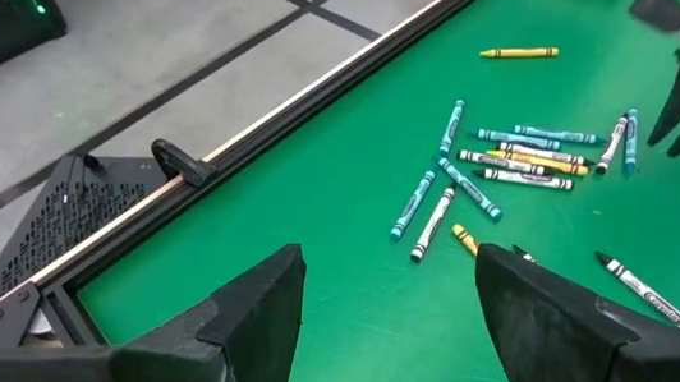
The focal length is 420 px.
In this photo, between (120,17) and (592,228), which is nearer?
(592,228)

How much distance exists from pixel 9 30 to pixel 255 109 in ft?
3.562

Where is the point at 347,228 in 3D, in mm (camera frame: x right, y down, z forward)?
(6, 32, 358)

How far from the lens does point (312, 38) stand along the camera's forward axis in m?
1.637

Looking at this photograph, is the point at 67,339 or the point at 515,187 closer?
the point at 67,339

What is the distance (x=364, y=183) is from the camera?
386 millimetres

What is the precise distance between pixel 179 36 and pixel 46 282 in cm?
160.4

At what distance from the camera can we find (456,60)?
48.4 centimetres

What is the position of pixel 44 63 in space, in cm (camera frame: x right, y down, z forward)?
(-117.4, -50.8, 166.1)

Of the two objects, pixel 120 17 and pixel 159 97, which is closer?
pixel 159 97

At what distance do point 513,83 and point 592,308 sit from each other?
1.436 ft

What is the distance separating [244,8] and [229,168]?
1.631 metres

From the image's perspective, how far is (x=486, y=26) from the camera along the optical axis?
51.8 centimetres

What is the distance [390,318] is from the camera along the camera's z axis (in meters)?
0.309

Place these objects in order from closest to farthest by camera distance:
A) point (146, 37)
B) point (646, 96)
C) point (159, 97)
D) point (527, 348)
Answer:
point (527, 348) → point (646, 96) → point (159, 97) → point (146, 37)

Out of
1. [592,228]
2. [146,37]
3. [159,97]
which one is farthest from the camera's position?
[146,37]

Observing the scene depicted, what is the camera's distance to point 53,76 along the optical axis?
1.607 metres

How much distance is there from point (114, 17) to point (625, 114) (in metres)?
2.027

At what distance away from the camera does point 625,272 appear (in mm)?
315

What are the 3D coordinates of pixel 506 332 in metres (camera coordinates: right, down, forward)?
(0.036, 0.030, 0.087)

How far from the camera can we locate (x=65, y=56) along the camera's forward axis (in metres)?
1.675

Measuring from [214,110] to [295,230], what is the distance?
1190 millimetres

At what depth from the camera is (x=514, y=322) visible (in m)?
0.084
